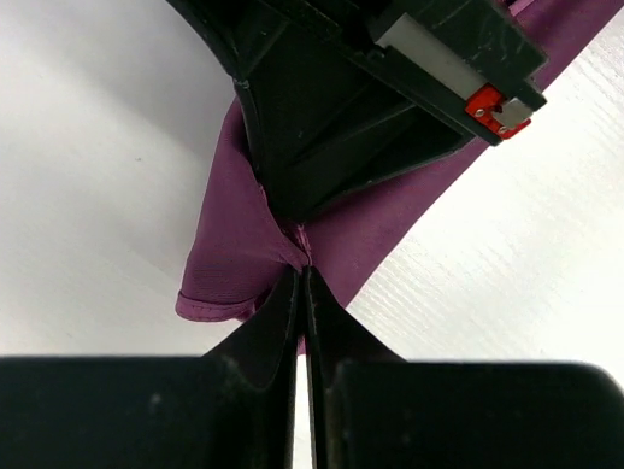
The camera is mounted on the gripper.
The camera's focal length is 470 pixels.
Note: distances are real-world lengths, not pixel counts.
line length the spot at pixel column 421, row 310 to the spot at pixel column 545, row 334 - 5.5 cm
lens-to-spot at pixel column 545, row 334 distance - 20.3 cm
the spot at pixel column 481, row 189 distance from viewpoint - 18.9 cm
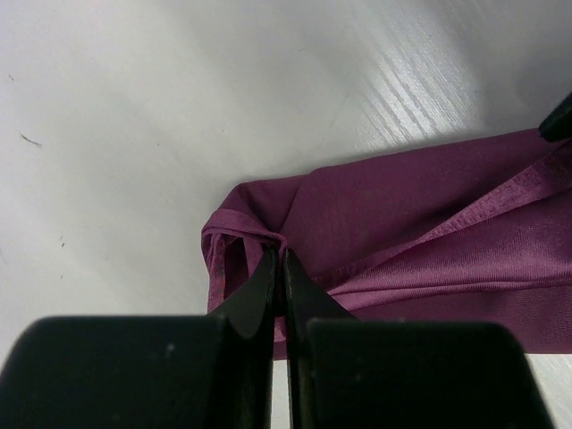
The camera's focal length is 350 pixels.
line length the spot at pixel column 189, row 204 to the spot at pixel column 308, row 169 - 6.0 cm
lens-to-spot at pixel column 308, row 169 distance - 15.3 cm
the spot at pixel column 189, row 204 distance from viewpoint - 16.6 cm
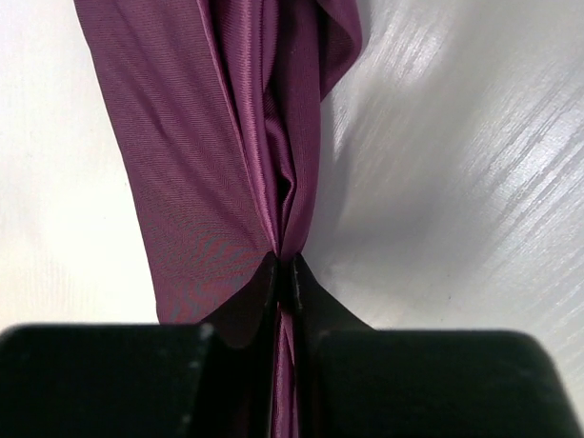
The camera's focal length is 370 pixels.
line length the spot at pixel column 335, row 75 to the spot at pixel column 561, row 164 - 6.8 cm
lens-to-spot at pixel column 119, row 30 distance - 12.6 cm
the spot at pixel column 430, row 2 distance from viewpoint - 9.8 cm
